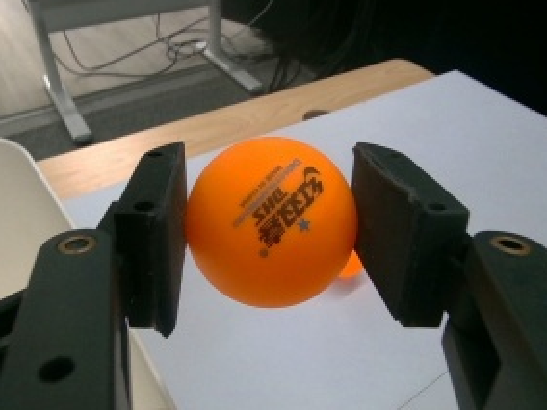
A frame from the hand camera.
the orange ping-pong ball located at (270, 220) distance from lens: 100 mm
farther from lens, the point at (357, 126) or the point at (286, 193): The point at (357, 126)
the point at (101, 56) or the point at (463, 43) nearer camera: The point at (463, 43)
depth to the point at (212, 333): 299 mm
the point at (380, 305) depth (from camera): 336 mm
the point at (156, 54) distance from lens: 2123 mm
